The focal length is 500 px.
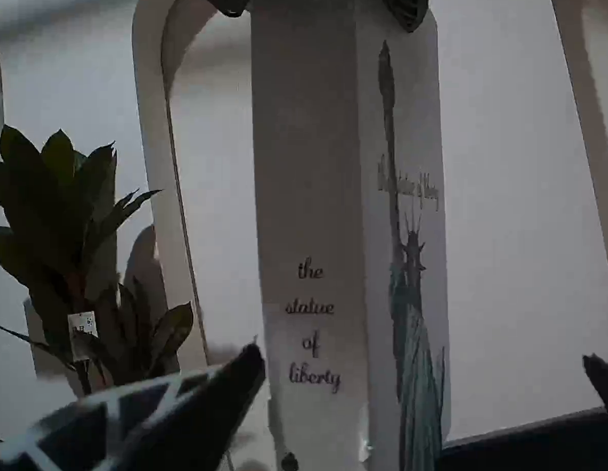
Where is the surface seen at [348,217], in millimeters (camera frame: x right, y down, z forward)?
(13, -6, 168)

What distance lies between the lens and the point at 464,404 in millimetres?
1348

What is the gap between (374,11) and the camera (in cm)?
18.2

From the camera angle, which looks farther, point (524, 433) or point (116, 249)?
point (116, 249)

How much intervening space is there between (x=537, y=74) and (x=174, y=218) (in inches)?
47.70

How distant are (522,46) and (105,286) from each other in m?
1.429

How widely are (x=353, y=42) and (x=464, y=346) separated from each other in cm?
132.0

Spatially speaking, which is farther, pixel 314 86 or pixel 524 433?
pixel 524 433

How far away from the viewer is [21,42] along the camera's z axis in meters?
1.691

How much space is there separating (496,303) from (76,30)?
156.1cm

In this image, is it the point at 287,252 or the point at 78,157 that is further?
the point at 78,157

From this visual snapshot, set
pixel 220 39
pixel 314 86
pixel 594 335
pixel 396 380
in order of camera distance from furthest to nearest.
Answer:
1. pixel 220 39
2. pixel 594 335
3. pixel 396 380
4. pixel 314 86

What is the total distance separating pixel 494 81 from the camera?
4.468 ft

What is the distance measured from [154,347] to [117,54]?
89.5 cm

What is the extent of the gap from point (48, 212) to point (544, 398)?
1417 mm

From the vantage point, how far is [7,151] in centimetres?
127.1

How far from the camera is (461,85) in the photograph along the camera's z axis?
138.3 cm

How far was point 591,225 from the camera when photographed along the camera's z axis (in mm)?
1286

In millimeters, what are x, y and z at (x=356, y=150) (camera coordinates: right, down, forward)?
(16, -28, 166)

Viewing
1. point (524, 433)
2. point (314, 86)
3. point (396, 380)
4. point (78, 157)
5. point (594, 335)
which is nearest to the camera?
point (314, 86)

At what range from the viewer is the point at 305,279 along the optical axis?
0.175m

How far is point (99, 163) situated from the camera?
4.474ft

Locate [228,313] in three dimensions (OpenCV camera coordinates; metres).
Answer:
(-0.257, 0.257, 1.714)
